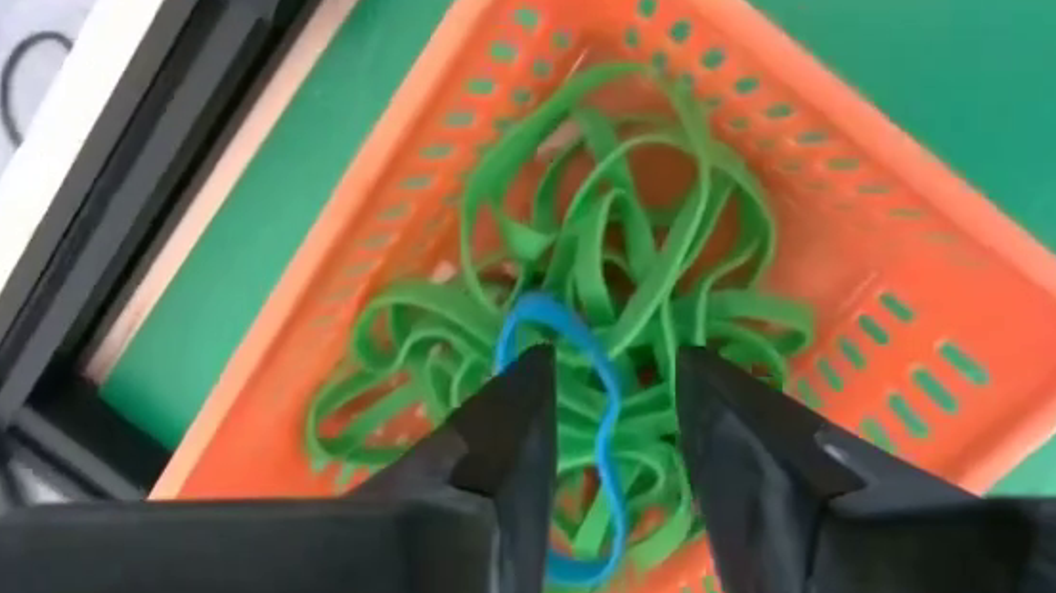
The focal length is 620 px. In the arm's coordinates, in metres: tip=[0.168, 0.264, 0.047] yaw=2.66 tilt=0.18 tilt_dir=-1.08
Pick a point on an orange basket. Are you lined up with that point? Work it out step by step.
Orange basket: pixel (976, 345)
Where the gripper would land: (621, 341)
Error right in the picture ≈ 0.064 m
Error up in the picture ≈ 0.004 m
Picture right, in the arm's axes = (cos(yaw), sin(yaw)) = (cos(2.66), sin(2.66)) = (-0.886, 0.463)
Picture up, in the arm's axes = (-sin(yaw), cos(yaw)) = (-0.463, -0.886)
Move = error right × picture right + error up × picture up = 0.064 × (-0.886, 0.463) + 0.004 × (-0.463, -0.886) = (-0.059, 0.026) m
New position = tip + move = (0.168, 0.264) + (-0.059, 0.026) = (0.109, 0.290) m
Length of the move = √((-0.059)² + 0.026²) = 0.064 m
Lined up (within 0.02 m)? 0.064 ≥ 0.02, so no
